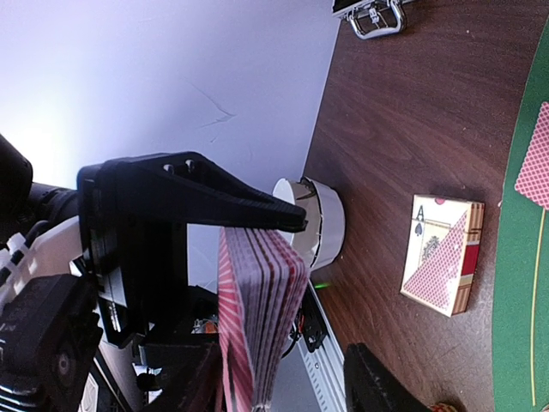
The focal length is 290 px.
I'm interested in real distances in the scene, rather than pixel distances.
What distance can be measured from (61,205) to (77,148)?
0.458 meters

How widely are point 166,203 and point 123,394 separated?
5.952 metres

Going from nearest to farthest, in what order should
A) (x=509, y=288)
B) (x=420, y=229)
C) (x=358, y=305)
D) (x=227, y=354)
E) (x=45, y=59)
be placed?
(x=227, y=354), (x=509, y=288), (x=420, y=229), (x=358, y=305), (x=45, y=59)

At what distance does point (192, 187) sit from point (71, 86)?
50.9 centimetres

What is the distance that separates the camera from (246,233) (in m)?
0.112

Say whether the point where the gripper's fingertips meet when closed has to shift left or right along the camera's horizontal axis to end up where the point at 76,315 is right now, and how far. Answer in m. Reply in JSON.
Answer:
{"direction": "left", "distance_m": 0.068}

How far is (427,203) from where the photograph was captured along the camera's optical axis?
225 mm

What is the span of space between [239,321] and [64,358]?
0.194ft

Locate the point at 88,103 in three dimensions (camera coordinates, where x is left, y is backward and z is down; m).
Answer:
(0.356, -0.443, -0.188)

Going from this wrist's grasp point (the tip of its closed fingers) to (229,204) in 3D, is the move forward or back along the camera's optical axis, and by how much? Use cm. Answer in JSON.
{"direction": "forward", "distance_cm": 2.3}

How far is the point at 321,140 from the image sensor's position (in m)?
0.480

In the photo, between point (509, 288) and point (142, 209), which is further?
point (509, 288)

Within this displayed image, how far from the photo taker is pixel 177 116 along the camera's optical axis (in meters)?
0.501

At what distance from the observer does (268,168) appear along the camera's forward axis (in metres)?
0.588

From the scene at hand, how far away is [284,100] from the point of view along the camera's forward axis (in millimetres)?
512

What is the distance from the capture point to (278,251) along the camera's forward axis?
0.094m

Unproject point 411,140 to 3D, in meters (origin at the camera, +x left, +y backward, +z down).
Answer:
(-0.135, -0.273, -0.065)

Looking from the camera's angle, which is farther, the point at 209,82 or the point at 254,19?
the point at 209,82

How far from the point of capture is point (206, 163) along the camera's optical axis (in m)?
0.150

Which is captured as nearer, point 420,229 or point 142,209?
point 142,209

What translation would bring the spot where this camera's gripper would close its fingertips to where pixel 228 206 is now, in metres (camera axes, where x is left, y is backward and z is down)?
(0.022, -0.023, -0.053)

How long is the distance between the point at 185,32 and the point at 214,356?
0.496 metres

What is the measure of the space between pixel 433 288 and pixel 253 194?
173 mm

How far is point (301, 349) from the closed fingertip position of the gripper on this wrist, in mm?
461

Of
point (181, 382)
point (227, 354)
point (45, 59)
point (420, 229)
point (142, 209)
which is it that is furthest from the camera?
point (45, 59)

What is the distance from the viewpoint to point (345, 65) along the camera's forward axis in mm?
403

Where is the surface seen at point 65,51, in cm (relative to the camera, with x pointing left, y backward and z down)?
(38.4, -37.6, -27.3)
